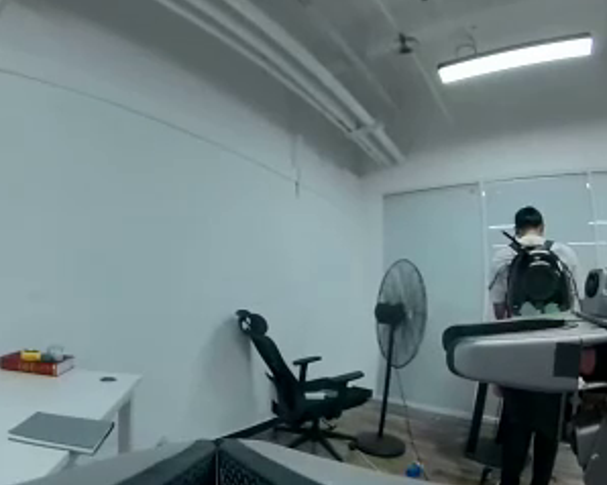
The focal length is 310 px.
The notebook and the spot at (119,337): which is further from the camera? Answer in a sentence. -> Given the notebook and the spot at (119,337), the farther one from the lens is the spot at (119,337).
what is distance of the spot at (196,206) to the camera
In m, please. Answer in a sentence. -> Relative to the camera, the spot at (196,206) sits at a depth of 1.94 meters.
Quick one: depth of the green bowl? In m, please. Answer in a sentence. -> I can't spot any green bowl.
